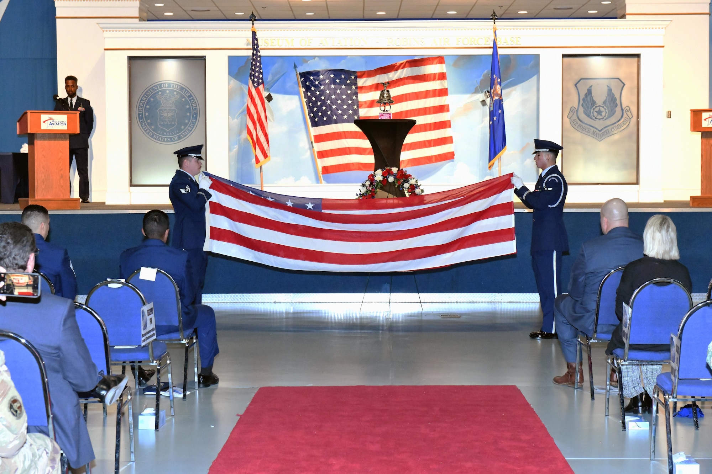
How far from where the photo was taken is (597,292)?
4.27m

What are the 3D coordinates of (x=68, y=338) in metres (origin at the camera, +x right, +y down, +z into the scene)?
(-0.97, 0.34, 2.42)

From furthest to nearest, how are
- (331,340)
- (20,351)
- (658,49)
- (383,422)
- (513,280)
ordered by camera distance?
(658,49) > (513,280) > (331,340) > (383,422) > (20,351)

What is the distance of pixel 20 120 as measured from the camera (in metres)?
8.23

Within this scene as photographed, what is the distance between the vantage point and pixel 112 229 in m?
7.82

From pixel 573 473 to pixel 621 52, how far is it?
379 inches

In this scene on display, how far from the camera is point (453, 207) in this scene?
673 cm

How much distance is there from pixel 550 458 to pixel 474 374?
5.36ft

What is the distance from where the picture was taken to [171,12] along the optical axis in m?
14.4

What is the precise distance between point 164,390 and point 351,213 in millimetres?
2868

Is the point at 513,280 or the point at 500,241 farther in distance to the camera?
the point at 513,280

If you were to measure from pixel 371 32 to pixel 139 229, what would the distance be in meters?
5.41

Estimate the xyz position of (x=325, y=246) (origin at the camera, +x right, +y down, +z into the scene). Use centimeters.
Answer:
(-28, 9, 680)

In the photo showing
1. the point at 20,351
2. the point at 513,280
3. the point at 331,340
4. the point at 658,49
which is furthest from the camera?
the point at 658,49

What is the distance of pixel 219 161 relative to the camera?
11.4m

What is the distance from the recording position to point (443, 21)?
11219mm

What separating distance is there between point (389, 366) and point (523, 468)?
6.85 ft

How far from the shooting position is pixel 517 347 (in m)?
5.79

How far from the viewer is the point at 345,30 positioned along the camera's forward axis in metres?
11.4

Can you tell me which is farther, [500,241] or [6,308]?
[500,241]

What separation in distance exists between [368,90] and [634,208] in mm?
5030

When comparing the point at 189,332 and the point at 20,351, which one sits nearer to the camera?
the point at 20,351

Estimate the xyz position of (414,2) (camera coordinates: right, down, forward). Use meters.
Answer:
(1.08, -4.37, 13.41)
